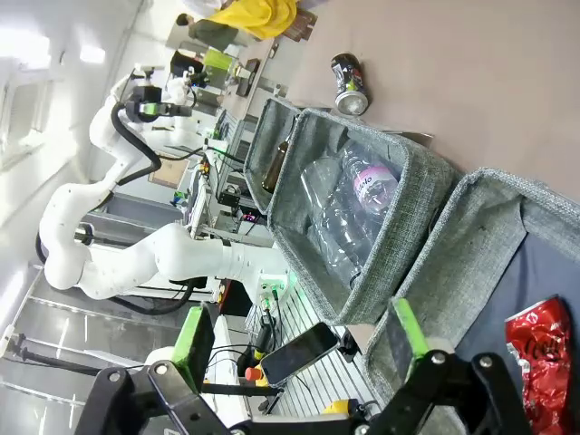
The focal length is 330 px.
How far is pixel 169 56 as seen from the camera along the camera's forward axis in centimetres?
435.9

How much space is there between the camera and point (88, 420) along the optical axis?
67 mm

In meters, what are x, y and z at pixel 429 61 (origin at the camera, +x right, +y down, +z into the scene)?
(0.202, -0.237, 0.412)

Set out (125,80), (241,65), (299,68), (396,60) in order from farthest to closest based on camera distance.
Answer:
(241,65), (299,68), (125,80), (396,60)

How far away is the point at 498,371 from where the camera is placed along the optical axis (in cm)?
8.3

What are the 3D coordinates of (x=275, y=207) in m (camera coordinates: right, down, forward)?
(-0.028, -0.027, 0.573)

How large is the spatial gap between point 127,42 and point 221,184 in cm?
368.9

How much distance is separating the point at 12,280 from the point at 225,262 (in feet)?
9.463

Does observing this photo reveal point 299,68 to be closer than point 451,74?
No

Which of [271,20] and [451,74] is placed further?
[271,20]

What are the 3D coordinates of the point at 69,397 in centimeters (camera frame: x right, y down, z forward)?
(-187.1, 146.9, 204.9)

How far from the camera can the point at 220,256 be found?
0.895 m

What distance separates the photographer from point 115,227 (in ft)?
13.748

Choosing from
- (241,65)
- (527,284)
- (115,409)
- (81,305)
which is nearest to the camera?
(115,409)

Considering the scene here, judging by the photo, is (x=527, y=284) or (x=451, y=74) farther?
(x=451, y=74)

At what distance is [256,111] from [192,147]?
542mm

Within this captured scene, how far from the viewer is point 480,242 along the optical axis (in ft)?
0.901

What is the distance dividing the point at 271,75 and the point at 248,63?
1.049ft

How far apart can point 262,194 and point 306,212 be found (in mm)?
204

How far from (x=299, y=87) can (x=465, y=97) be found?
1.964ft

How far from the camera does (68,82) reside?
2.670 metres

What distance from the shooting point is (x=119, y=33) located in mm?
3619

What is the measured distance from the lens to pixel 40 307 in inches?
98.40
